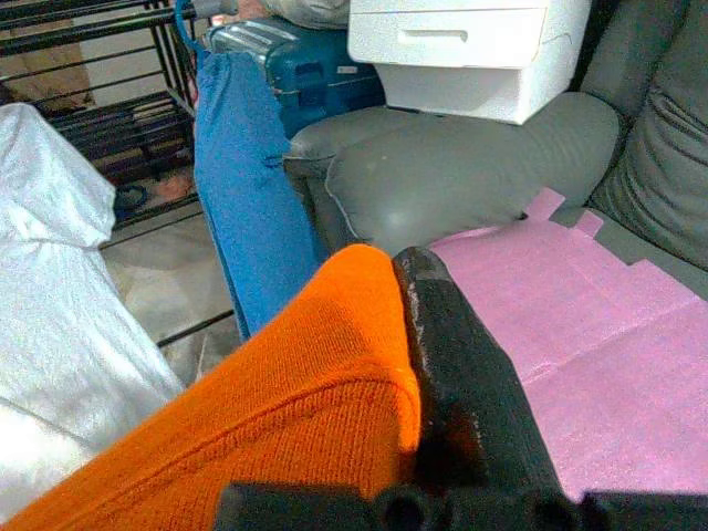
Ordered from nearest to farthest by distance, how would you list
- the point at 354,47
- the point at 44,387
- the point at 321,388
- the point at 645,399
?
the point at 321,388 < the point at 645,399 < the point at 44,387 < the point at 354,47

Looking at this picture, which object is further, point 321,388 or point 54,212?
point 54,212

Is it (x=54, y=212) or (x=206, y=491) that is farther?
(x=54, y=212)

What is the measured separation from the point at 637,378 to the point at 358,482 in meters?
0.602

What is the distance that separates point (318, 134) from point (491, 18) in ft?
1.189

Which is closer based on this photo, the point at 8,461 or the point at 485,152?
the point at 8,461

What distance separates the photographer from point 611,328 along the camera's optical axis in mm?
605

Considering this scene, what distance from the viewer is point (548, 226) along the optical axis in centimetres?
77.8

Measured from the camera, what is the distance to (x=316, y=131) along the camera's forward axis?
2.878 ft

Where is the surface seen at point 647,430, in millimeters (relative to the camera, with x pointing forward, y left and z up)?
(492, -321, -186)

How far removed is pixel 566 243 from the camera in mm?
735

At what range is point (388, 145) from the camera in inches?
30.50

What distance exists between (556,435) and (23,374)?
28.15 inches

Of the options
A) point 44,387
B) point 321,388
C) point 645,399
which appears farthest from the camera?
point 44,387

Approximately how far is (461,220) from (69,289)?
2.100 feet

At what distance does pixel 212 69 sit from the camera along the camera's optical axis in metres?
0.657

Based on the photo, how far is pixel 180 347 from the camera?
1200mm

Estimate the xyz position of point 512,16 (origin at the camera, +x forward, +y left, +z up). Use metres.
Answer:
(0.664, -0.233, 0.369)

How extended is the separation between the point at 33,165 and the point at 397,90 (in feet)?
2.066

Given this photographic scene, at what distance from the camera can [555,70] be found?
83.2 cm

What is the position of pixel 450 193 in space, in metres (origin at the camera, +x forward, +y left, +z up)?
(0.743, -0.157, 0.115)

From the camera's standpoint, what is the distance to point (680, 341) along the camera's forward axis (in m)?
0.584

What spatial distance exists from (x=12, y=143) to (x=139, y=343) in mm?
392
